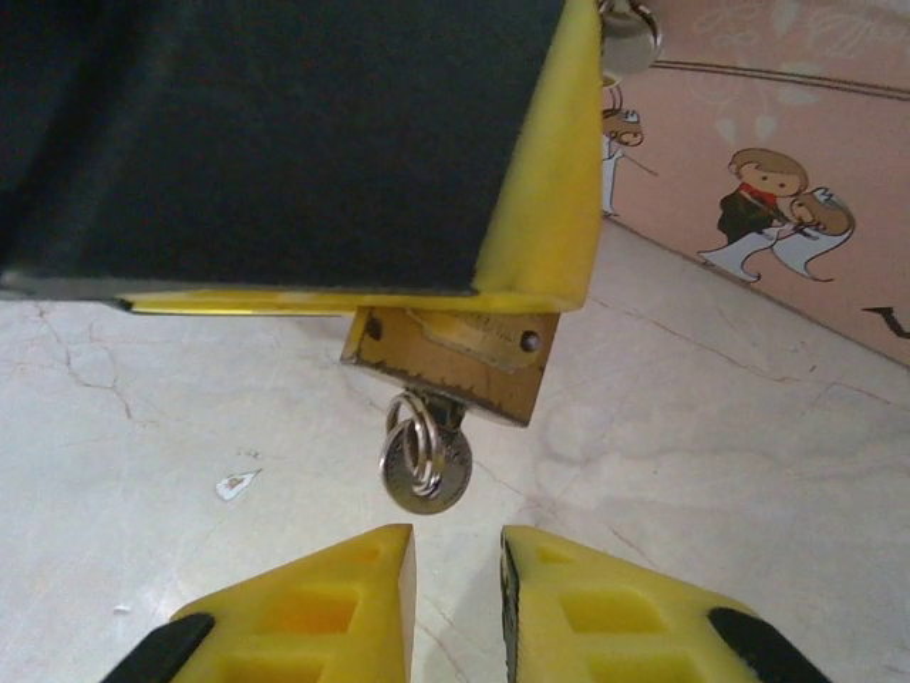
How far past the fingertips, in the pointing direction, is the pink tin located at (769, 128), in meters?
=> About 0.036 m
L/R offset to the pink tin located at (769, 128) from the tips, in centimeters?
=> Right by 5.4 cm
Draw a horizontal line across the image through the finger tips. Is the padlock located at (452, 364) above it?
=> Yes
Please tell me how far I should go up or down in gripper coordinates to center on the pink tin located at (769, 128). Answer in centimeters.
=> Up by 6.3 cm
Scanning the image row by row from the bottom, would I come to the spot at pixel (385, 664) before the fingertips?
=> Yes
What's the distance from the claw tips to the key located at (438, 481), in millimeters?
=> About 17 mm
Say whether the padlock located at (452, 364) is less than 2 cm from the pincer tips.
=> No
